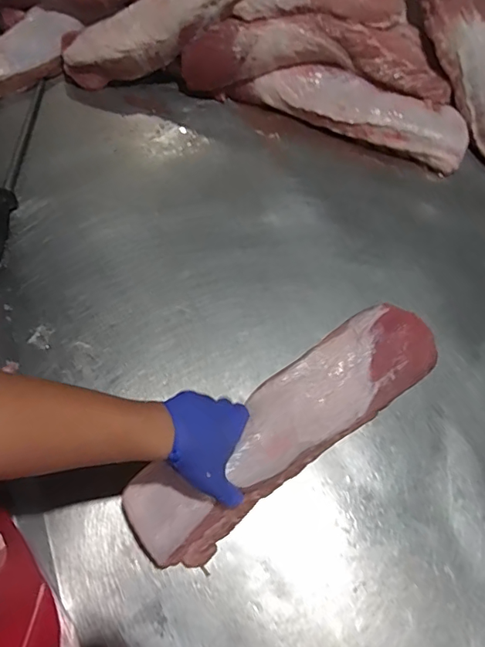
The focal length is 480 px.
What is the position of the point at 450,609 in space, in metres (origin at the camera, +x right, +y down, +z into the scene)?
(0.231, 0.318, 0.532)

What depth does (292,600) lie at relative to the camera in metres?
0.53

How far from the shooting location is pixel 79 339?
653 mm

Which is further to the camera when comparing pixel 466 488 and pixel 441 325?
pixel 441 325

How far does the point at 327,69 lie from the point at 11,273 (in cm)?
62.8

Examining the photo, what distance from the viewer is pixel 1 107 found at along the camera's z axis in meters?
0.82

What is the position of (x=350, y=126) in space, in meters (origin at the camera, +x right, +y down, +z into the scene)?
(0.185, -0.339, 0.822)

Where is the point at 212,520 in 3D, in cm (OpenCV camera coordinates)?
(-3.3, 21.7, 52.7)

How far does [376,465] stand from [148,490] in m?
0.28

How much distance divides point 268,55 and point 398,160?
0.952 ft

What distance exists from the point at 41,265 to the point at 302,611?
1.843 feet

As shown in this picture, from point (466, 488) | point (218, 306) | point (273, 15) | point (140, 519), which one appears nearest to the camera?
point (140, 519)

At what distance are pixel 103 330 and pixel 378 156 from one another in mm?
566

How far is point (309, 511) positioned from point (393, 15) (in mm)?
821

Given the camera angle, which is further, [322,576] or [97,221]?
[97,221]

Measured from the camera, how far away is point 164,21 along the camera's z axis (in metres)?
0.80

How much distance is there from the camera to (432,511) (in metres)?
0.58

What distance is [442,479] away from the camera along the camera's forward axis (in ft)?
1.95

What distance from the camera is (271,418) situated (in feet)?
1.82

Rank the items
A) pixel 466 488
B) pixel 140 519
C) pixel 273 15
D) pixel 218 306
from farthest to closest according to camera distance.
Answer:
1. pixel 273 15
2. pixel 218 306
3. pixel 466 488
4. pixel 140 519

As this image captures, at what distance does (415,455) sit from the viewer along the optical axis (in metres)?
0.61

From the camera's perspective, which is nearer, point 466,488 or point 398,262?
point 466,488

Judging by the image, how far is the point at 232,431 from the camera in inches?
20.49
